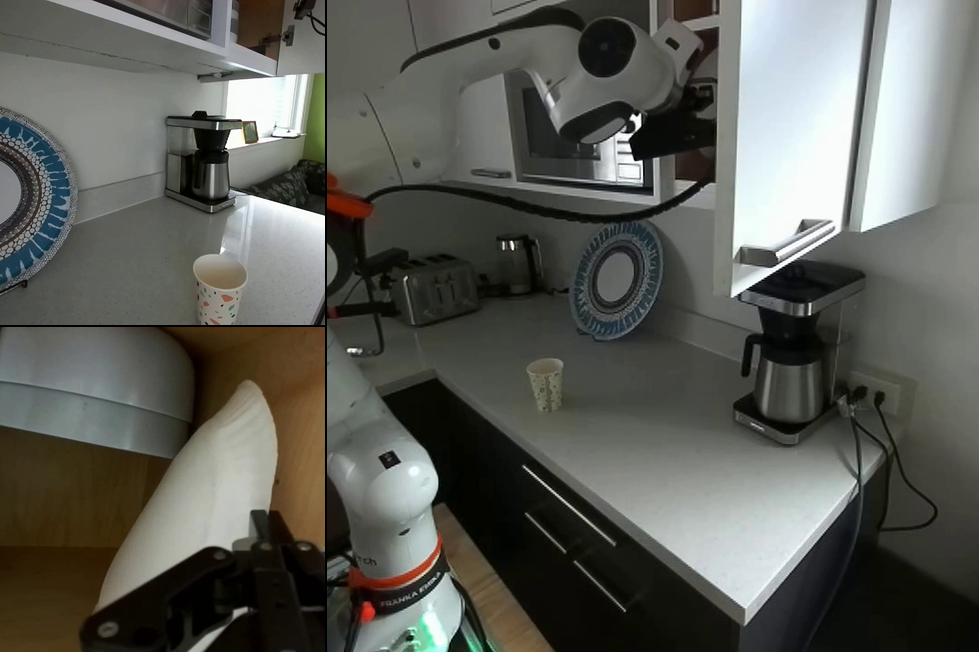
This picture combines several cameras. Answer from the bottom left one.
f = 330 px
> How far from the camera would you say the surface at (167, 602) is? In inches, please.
3.7 in
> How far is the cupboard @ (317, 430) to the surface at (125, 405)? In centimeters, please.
13.7 cm
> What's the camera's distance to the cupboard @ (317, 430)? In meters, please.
0.169 m
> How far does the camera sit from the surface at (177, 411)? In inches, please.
10.9 in
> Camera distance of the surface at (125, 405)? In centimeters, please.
24.7 cm
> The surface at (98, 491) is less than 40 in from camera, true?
yes
